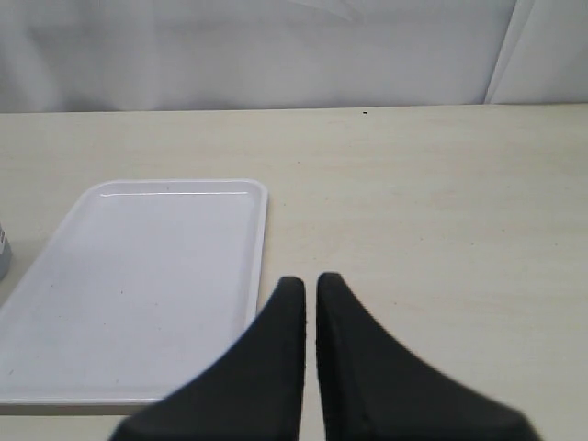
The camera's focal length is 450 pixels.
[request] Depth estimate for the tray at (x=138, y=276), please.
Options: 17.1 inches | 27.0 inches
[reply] 17.1 inches
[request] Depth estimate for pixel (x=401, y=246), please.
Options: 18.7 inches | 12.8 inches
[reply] 18.7 inches
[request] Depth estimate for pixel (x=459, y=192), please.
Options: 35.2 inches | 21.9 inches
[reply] 21.9 inches
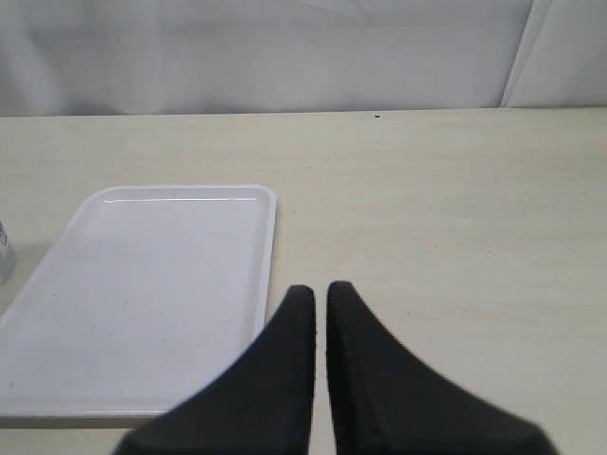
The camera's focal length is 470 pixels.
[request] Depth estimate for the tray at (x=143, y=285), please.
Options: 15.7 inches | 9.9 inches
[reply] 15.7 inches
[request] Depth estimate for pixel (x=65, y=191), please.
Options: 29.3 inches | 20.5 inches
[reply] 20.5 inches
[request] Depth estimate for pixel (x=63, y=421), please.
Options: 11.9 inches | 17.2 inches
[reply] 11.9 inches
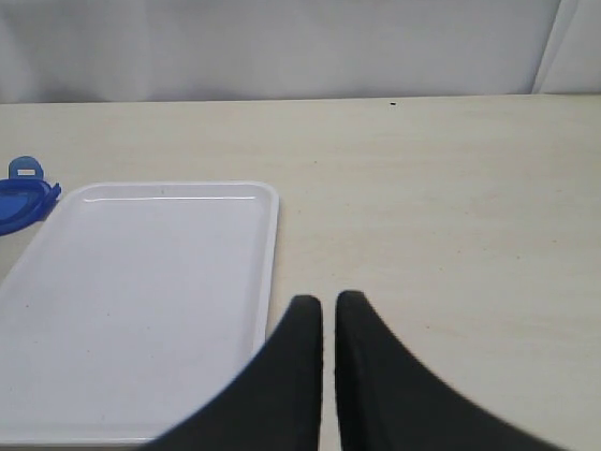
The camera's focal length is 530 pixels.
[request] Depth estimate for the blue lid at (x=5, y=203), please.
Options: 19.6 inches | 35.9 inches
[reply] 19.6 inches
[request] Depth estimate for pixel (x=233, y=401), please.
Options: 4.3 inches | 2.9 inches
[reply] 2.9 inches
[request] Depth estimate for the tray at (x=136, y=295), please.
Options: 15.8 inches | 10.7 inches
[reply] 15.8 inches
